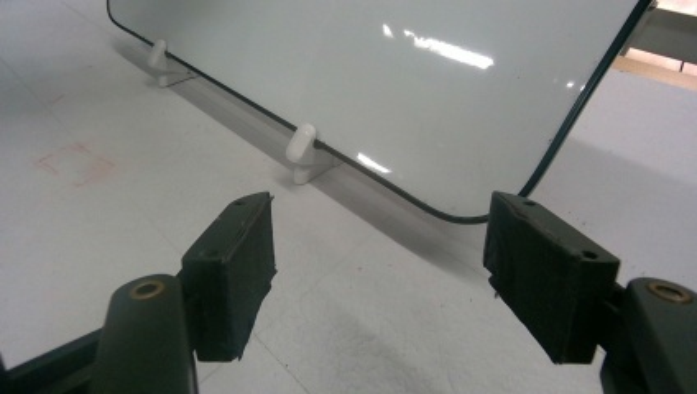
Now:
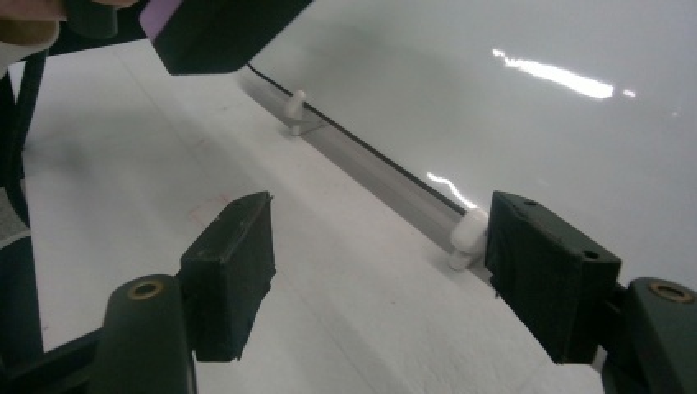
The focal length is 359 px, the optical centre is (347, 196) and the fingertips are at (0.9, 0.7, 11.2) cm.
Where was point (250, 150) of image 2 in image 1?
[114, 102]
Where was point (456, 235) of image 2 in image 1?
[289, 149]
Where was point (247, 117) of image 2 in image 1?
[113, 72]
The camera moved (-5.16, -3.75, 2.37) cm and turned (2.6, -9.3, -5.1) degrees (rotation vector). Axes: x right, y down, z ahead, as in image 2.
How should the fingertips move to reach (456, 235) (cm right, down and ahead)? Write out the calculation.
In image 1: (289, 149)
Lens distortion: small
Corrected for the turn = (289, 149) rotated by (-2.6, 9.3, 5.1) degrees = (351, 164)
Disparity in x = 351 - 456 = -105 px
Pixels from centre = 351 - 347 = 4 px
Depth = (focal length * move right - pixels from centre * move ahead) / disparity = (359 * (-5.16) - 4 * 2.37) / (-105) = (-1852.44 - 9.48) / (-105) = -1861.92 / (-105) = 17.7 cm
Right of the camera = (x - centre x) * depth / focal length = (456 - 347) * 17.7 / 359 = 5.4 cm
Down from the camera = (y - centre y) * depth / focal length = (235 - 196) * 17.7 / 359 = 1.9 cm
From the fingertips = (right, down, depth) - fingertips = (5.4, 1.9, 17.7) - (0.9, 0.7, 11.2) = (4.5, 1.2, 6.5) cm
Between the fingers? no
